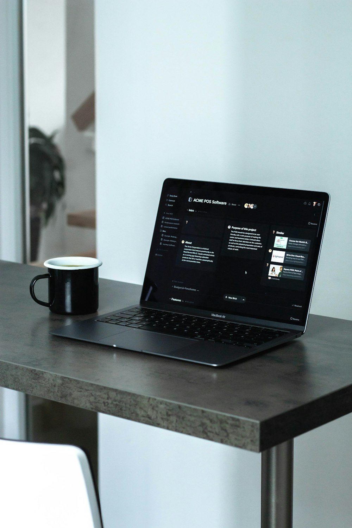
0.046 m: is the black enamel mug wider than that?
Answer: yes
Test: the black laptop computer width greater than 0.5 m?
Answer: no
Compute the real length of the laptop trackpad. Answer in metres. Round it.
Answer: around 0.1 m
